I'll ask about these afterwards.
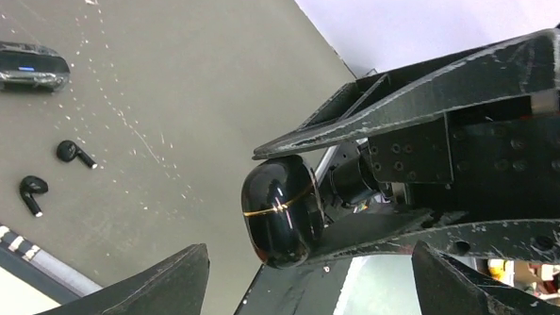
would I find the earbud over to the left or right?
Left.
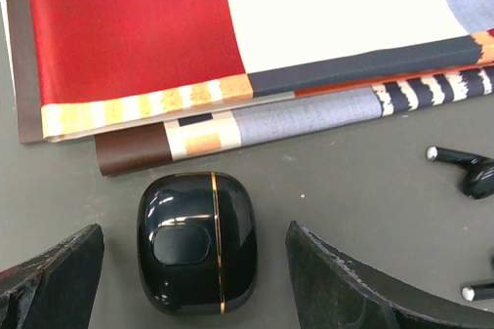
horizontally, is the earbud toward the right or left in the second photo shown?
Right.
